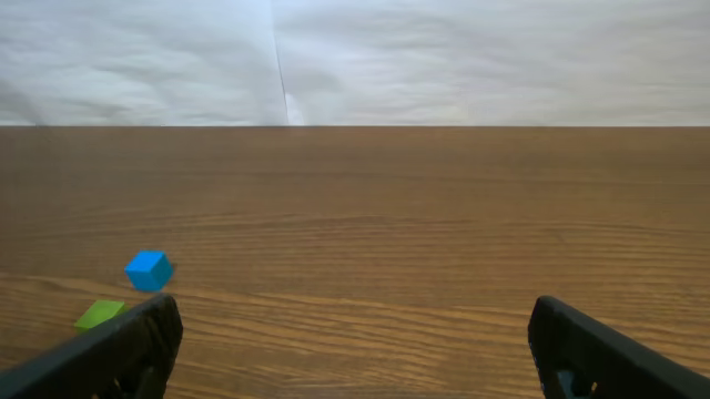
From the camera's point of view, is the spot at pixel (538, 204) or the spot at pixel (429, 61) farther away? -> the spot at pixel (429, 61)
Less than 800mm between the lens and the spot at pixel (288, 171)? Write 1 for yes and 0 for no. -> 1
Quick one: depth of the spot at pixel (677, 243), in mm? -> about 352mm
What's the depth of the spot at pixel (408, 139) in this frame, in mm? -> about 585mm
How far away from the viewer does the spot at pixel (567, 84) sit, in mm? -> about 549mm
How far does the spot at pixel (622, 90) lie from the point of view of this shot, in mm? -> about 542mm
